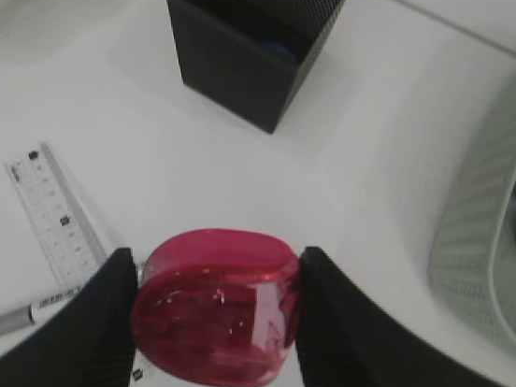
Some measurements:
The pink pencil sharpener at (218, 305) lies roughly 2.1 cm from the fingertips.
